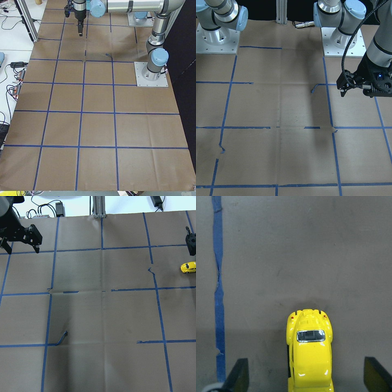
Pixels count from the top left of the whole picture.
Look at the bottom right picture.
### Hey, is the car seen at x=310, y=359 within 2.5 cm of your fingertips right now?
yep

